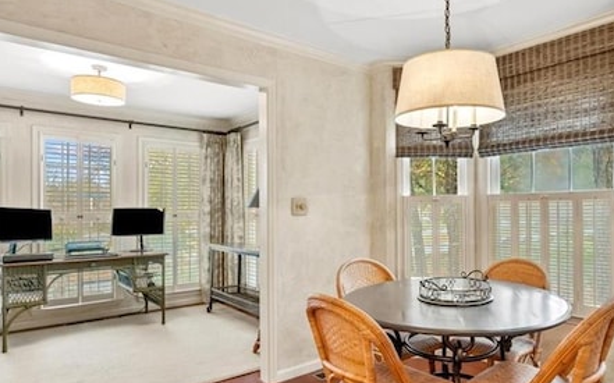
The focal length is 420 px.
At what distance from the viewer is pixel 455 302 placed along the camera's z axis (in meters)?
1.92

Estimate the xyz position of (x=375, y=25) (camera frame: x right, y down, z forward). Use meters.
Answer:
(0.47, -1.11, 2.85)

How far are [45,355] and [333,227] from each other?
276 cm

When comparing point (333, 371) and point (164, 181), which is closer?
point (333, 371)

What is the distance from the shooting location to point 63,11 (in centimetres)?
241

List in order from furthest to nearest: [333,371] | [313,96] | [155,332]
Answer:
[155,332] → [313,96] → [333,371]

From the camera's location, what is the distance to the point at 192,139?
19.1 feet

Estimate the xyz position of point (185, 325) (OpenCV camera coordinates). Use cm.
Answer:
(-131, 148, 468)

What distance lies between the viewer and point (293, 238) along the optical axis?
10.4 ft

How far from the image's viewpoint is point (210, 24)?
2866mm

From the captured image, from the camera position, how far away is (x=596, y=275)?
2.53 m

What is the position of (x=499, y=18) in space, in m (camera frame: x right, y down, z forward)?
(1.26, -1.12, 2.67)

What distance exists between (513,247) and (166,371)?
285 cm

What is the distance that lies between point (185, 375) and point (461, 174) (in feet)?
8.83

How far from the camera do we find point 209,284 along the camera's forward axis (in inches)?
223

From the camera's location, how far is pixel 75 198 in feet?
16.5

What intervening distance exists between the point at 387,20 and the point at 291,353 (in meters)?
2.45

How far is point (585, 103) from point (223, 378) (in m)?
3.21

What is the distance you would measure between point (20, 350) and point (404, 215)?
3.66 m

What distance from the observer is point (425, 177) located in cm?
349

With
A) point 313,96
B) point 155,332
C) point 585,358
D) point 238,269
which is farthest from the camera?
point 238,269

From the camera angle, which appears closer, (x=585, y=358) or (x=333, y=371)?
(x=585, y=358)

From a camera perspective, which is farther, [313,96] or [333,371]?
[313,96]
